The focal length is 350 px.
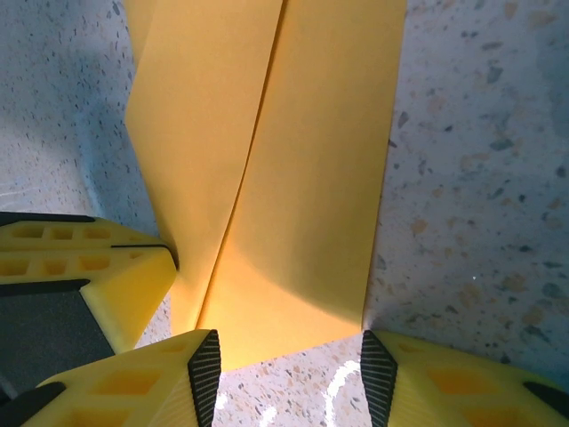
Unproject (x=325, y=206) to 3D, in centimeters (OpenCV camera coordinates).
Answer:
(1.0, -0.3, 8.8)

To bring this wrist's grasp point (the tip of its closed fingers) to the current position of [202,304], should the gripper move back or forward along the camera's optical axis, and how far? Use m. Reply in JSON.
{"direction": "forward", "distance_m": 0.048}

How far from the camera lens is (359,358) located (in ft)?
0.320

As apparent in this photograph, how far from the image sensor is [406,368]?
0.066m

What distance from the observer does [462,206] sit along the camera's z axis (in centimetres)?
6.7

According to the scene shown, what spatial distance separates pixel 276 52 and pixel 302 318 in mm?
75

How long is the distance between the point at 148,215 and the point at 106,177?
0.037 metres

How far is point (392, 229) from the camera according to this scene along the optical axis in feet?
0.258

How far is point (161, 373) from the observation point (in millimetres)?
66

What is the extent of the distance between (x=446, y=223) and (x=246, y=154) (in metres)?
0.056

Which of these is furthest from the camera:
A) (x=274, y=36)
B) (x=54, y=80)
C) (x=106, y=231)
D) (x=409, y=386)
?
(x=54, y=80)

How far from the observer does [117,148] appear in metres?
0.151

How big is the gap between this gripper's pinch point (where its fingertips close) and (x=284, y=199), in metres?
0.040

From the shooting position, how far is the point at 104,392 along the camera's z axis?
0.062 meters

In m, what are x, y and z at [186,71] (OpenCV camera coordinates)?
(-0.030, -0.044, 0.105)

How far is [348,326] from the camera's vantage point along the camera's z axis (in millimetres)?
96

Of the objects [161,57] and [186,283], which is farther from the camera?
[186,283]

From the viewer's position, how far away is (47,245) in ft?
0.408

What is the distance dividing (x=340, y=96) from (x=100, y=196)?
0.495ft

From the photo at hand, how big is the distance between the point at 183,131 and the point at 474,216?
3.51 inches

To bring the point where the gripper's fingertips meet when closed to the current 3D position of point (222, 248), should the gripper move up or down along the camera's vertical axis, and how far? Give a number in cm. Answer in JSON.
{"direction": "up", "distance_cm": 2.4}

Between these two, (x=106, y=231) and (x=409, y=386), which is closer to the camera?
(x=409, y=386)

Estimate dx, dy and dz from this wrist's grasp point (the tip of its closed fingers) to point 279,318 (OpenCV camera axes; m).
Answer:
(-0.003, -0.002, 0.021)

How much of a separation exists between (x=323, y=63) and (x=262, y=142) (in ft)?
0.089

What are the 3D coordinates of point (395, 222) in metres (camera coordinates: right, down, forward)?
(0.024, 0.001, 0.078)

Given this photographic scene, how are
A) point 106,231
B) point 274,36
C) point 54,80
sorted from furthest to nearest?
point 54,80, point 106,231, point 274,36
